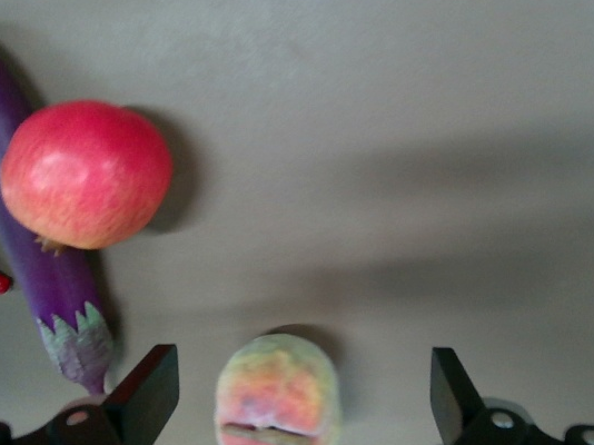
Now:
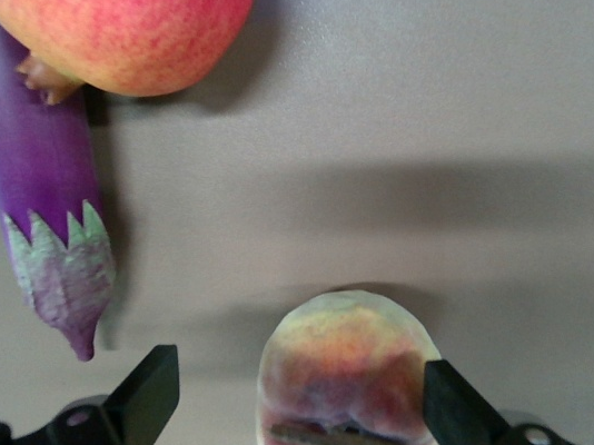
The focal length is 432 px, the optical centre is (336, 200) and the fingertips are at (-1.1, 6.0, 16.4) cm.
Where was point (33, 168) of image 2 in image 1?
[51, 287]
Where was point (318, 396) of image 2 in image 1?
[249, 408]
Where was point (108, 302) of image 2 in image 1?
[110, 361]
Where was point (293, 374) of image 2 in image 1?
[234, 394]
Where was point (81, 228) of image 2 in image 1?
[85, 319]
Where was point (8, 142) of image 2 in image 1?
[35, 275]
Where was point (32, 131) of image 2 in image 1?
[48, 266]
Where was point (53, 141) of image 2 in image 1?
[62, 269]
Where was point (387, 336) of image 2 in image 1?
[292, 370]
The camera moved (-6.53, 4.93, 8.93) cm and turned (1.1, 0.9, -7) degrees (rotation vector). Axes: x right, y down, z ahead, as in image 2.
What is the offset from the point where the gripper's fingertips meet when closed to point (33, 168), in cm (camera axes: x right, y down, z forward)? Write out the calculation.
Same point in image 1: (51, 287)
Lens distortion: small
With the camera's turn undone = (51, 287) rotated by (-1.1, -0.9, 7) degrees = (31, 260)
Parallax in y = 260 − 168 = 92 px
Pixels from centre = 260 − 200 = 60 px
Depth = (focal length × move down − pixels from centre × move ahead) / parallax = (432 × 4.93 − 60 × 8.93) / 92 = (2129.76 − 535.8) / 92 = 1593.96 / 92 = 17.3 cm
Right of the camera ≈ -12.3 cm
Down from the camera ≈ -1.3 cm
From the fingertips = (right, down, depth) − fingertips = (-12.3, -1.3, 17.3) − (-1.1, 6.0, 16.4) = (-11.2, -7.3, 0.9) cm
Would the fingertips close on that exact spot? no
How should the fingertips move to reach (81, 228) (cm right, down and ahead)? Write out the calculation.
Same point in image 1: (85, 319)
Lens distortion: small
With the camera's turn undone = (85, 319) rotated by (-1.1, -0.9, 7) degrees = (61, 297)
Parallax in y = 297 − 228 = 69 px
Pixels from centre = 297 − 200 = 97 px
Depth = (focal length × move down − pixels from centre × move ahead) / parallax = (432 × 4.93 − 97 × 8.93) / 69 = (2129.76 − 866.21) / 69 = 1263.55 / 69 = 18.3 cm
Right of the camera = (x − centre x) × depth / focal length = (81 − 336) × 18.3 / 432 = -10.8 cm
Down from the camera = (y − centre y) × depth / focal length = (228 − 200) × 18.3 / 432 = 1.2 cm
From the fingertips = (right, down, depth) − fingertips = (-10.8, 1.2, 18.3) − (-1.1, 6.0, 16.4) = (-9.7, -4.8, 1.9) cm
Would the fingertips close on that exact spot? no
